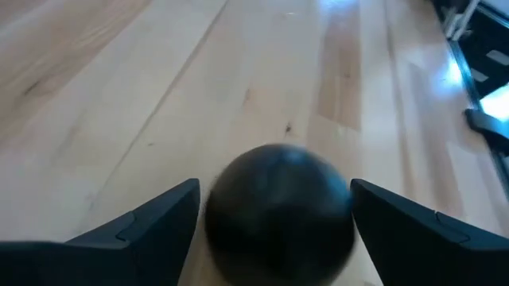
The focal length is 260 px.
<question>Are my finger tips less than 0.57 inches off from the near-black round fruit? Return a boolean.</question>
<answer>False</answer>
